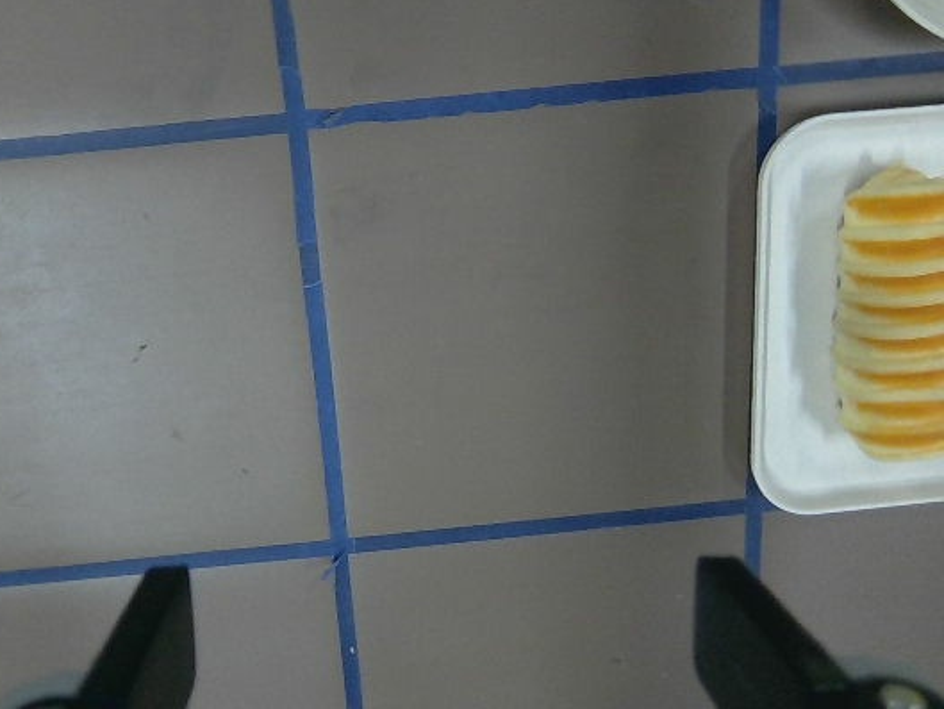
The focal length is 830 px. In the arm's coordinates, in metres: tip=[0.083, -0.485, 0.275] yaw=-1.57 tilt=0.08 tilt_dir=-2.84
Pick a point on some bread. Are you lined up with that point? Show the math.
Bread: at (891, 284)
Spot straight below the gripper: (387, 291)
Error right in the image ≈ 0.244 m
Error up in the image ≈ 0.004 m
Image right, in the arm's axes = (cos(yaw), sin(yaw)) = (cos(-1.57), sin(-1.57)) = (0.001, -1.000)
Image up, in the arm's axes = (-sin(yaw), cos(yaw)) = (1.000, 0.001)
Move = error right × image right + error up × image up = 0.244 × (0.001, -1.000) + 0.004 × (1.000, 0.001) = (0.004, -0.244) m
New position = tip + move = (0.083, -0.485) + (0.004, -0.244) = (0.087, -0.729) m
Distance to move = √(0.004² + (-0.244)²) = 0.244 m
Lined up (within 0.02 m)? 0.244 ≥ 0.02, so no
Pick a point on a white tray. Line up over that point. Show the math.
White tray: at (811, 468)
Spot straight below the gripper: (387, 291)
Error right in the image ≈ 0.236 m
Error up in the image ≈ -0.110 m
Image right, in the arm's axes = (cos(yaw), sin(yaw)) = (cos(-1.57), sin(-1.57)) = (0.001, -1.000)
Image up, in the arm's axes = (-sin(yaw), cos(yaw)) = (1.000, 0.001)
Move = error right × image right + error up × image up = 0.236 × (0.001, -1.000) + (-0.110) × (1.000, 0.001) = (-0.110, -0.236) m
New position = tip + move = (0.083, -0.485) + (-0.110, -0.236) = (-0.027, -0.721) m
Distance to move = √((-0.110)² + (-0.236)²) = 0.260 m
Already lined up (within 0.02 m)? 0.260 ≥ 0.02, so no
